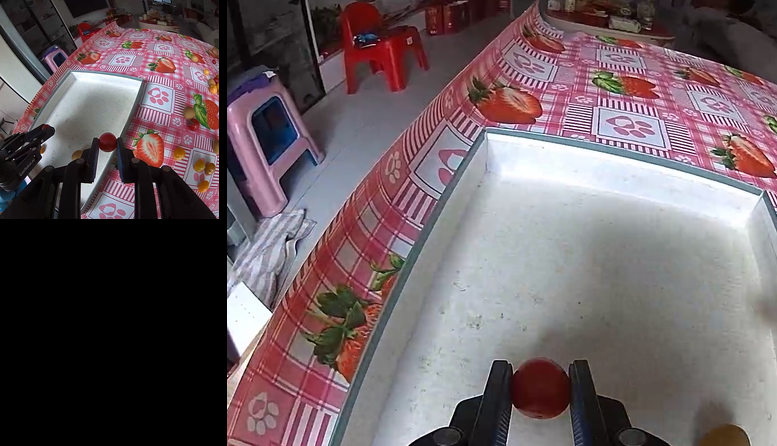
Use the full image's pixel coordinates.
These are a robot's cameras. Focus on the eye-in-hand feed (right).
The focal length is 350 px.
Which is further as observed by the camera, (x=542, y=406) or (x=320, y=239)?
(x=320, y=239)

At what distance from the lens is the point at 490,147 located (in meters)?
0.247

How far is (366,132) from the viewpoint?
1.483m

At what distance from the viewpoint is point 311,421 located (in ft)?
0.403

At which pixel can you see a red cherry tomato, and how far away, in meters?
(540,389), 0.105 meters

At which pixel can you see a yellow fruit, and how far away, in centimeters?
(724,441), 9.8 centimeters

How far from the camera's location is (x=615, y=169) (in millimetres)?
232

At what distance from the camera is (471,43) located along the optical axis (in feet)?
8.081

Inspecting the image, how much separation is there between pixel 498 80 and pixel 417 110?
4.522ft

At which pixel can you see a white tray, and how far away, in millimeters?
(595,257), 198 millimeters

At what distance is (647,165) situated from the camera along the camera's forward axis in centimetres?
22.4

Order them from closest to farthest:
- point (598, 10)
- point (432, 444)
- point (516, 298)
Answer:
point (432, 444)
point (516, 298)
point (598, 10)

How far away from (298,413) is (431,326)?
81 millimetres

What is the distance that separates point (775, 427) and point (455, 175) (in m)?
0.227

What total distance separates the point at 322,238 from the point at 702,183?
23.5 cm

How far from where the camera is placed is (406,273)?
0.155m

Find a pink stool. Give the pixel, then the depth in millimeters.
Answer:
(265, 138), 1073 millimeters

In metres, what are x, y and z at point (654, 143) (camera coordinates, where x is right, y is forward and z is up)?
(0.140, 0.302, 0.080)

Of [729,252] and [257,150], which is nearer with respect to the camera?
[729,252]

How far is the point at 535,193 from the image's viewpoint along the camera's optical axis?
0.787ft

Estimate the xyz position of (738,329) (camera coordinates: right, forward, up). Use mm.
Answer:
(134, 159, -57)

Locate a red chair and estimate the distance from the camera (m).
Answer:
[379, 45], 1.631 m
